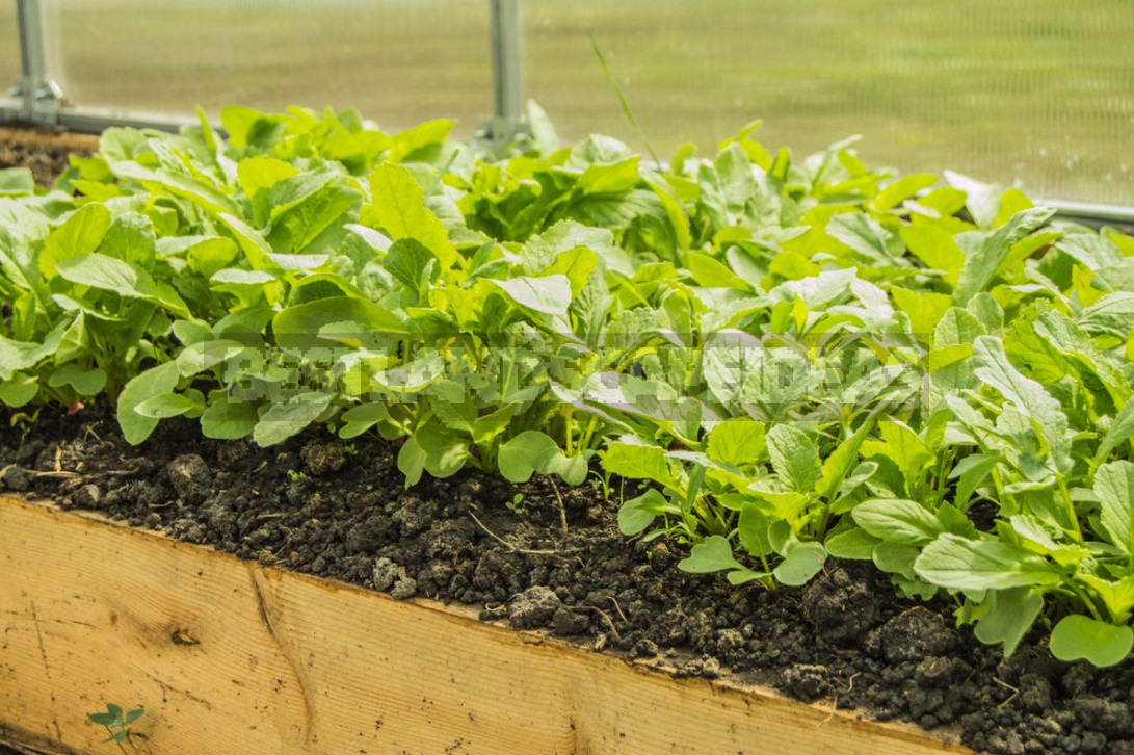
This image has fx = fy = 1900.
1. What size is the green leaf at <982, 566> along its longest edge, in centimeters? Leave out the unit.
6.8
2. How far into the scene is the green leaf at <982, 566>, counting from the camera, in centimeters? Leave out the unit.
91.7
